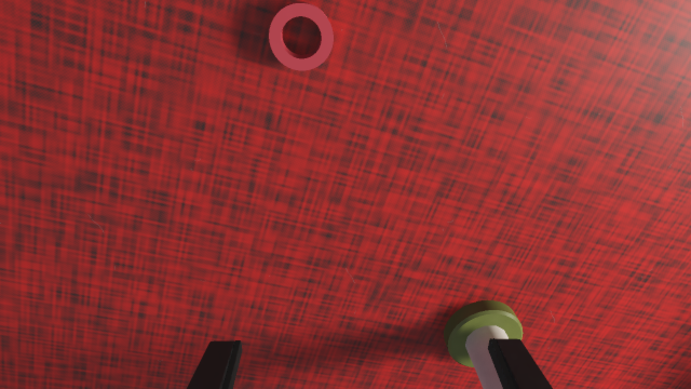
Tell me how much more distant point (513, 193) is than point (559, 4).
Approximately 79 mm.

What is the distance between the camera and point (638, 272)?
Close to 518 mm.

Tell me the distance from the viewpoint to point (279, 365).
I'd say 534 mm.

